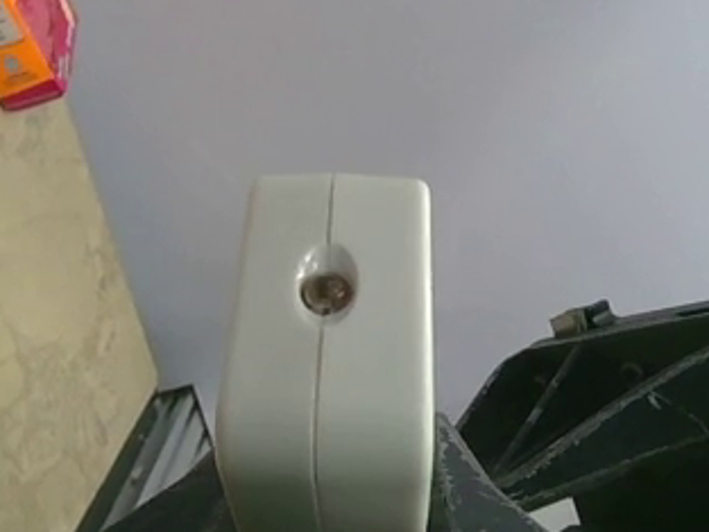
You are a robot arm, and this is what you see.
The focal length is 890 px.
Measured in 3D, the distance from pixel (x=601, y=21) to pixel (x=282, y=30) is 269 mm.
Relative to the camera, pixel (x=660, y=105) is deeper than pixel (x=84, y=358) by 119 mm.
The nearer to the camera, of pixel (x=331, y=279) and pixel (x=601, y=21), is pixel (x=331, y=279).
